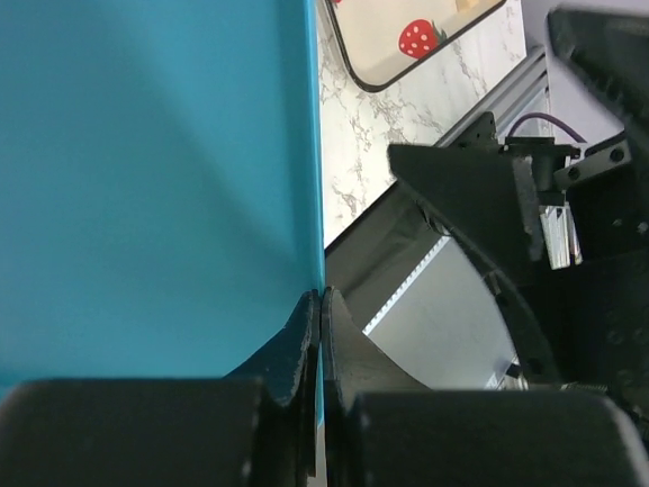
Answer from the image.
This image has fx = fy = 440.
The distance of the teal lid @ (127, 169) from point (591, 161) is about 18.9 centimeters.
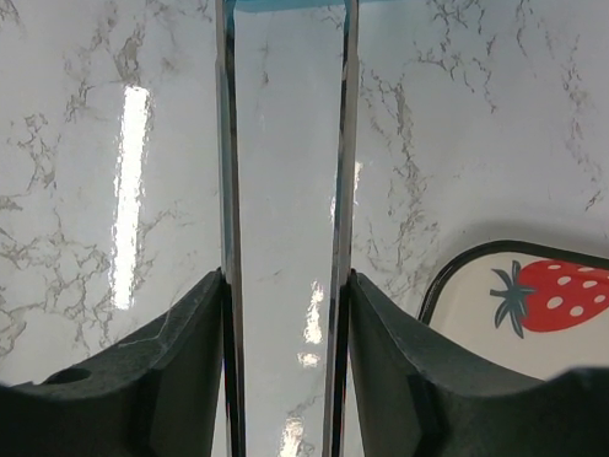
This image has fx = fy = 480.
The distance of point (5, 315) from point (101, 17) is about 19.2 centimeters.
